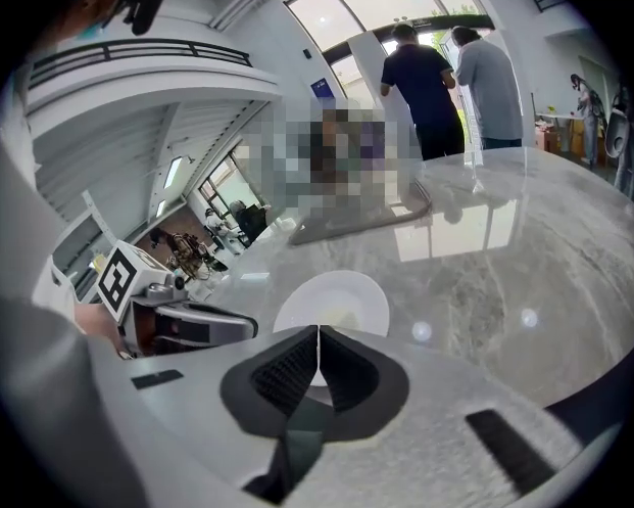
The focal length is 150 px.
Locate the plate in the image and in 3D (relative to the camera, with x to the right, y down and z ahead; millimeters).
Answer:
[332, 303], at (21, 68, 206)

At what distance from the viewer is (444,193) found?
26.6 cm

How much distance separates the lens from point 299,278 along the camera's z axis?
29.1 centimetres

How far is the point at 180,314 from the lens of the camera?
0.388ft

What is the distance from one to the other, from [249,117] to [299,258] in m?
3.97

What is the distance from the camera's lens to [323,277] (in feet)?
0.80

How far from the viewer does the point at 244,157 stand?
354.5 cm

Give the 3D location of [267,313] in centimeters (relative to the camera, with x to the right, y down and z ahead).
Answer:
(-8.7, 10.5, 25.7)

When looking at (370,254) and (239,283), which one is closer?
(370,254)

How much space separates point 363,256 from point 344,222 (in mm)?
142

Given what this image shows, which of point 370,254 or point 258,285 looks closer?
point 370,254

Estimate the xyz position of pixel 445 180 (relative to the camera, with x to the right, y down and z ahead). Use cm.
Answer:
(32.9, -18.5, 29.9)

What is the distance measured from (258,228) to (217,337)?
8.375 feet

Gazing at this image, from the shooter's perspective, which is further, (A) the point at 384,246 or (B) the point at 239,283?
(B) the point at 239,283

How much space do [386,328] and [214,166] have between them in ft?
18.18

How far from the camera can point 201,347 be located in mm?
120

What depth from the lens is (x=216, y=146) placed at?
124.33 inches

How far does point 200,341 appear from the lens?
12.1cm
